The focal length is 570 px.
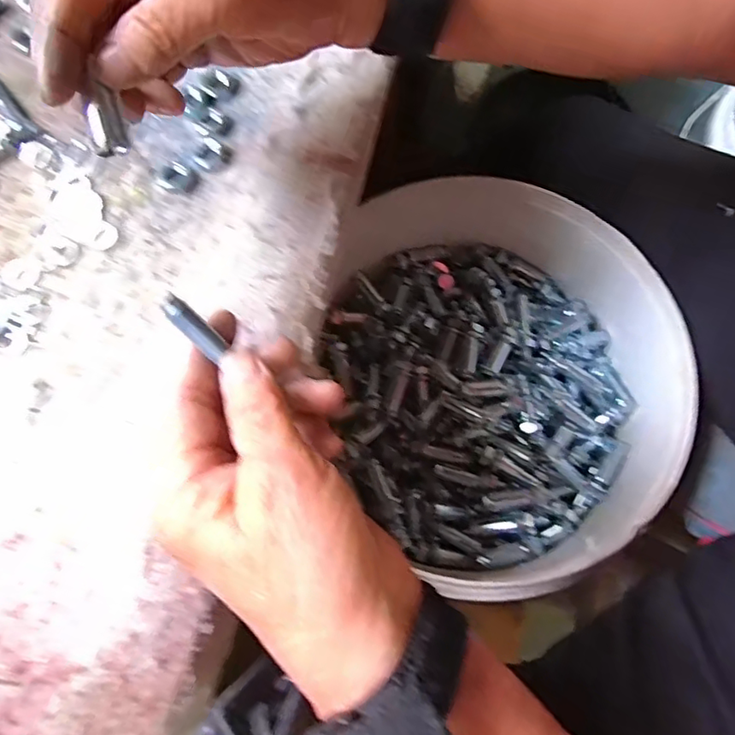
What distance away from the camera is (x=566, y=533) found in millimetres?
457

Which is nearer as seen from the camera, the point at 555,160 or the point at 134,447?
the point at 134,447

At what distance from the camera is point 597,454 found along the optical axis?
1.606 feet

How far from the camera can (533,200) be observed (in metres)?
0.460

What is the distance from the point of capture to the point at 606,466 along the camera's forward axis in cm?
47.3

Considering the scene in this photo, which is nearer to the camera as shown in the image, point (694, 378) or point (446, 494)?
point (694, 378)

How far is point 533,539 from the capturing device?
1.475ft

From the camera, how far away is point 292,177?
286 millimetres

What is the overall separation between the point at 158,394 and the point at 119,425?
2.1 cm

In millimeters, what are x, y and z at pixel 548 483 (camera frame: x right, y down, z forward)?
(154, 97, 492)

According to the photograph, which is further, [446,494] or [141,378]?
[446,494]

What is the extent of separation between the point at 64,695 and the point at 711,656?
295 mm

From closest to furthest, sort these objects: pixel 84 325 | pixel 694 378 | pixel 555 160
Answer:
pixel 84 325
pixel 694 378
pixel 555 160

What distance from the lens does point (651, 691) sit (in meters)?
0.285

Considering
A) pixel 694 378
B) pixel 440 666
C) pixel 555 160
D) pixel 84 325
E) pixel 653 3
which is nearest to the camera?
pixel 440 666

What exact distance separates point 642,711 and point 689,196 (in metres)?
0.359

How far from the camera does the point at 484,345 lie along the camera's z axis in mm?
495

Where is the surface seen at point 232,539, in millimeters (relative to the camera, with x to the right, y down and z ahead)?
(-41, 52, 178)

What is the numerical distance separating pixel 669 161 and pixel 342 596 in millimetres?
435

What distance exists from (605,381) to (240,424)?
0.395m

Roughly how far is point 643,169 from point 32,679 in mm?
492

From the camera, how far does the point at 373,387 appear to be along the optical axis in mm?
490

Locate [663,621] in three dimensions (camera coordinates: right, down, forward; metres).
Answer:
(0.163, 0.139, 0.322)
